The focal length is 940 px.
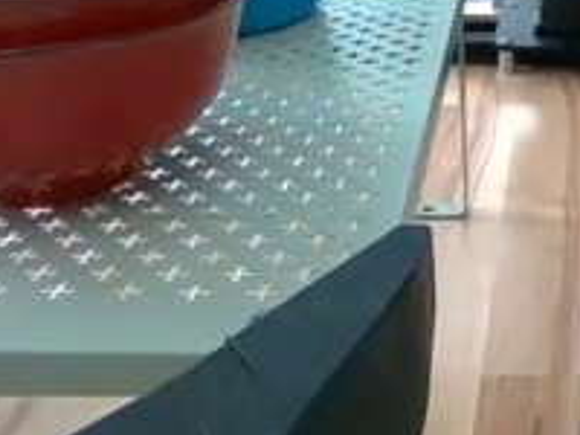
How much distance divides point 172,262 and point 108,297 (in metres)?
0.018

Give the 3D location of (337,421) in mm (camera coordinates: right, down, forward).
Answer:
(4, 15, 73)

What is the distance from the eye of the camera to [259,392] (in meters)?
0.071

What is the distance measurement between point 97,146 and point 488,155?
1.273ft

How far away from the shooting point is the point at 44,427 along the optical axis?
42.7 cm

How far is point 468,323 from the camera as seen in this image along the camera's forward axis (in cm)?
44.4

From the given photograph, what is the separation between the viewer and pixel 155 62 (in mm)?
245

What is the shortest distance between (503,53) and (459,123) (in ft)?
0.423

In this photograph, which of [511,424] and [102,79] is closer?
[102,79]

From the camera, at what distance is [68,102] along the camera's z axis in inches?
9.55

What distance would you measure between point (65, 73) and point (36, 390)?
0.070 meters

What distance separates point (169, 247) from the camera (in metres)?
0.257

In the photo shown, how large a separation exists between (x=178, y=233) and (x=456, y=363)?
0.196m

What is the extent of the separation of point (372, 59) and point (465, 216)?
0.610 ft

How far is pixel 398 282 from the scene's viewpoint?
90 mm

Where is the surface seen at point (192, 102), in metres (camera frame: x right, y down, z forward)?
(-0.025, -0.031, 0.266)

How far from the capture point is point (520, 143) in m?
0.610

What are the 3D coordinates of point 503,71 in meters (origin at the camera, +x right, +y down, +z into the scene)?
(0.168, -0.116, 0.735)

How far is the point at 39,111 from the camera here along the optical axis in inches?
9.55
